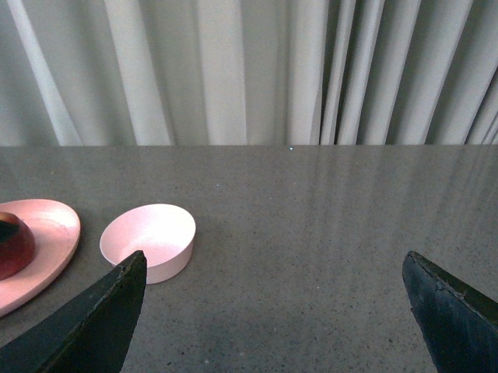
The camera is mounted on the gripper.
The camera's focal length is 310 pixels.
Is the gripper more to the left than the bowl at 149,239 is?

No.

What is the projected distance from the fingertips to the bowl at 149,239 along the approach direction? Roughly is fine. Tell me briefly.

Close to 0.27 m.

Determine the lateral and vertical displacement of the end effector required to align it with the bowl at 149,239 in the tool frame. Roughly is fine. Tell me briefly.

Shift 0.15 m to the left and 0.21 m down.

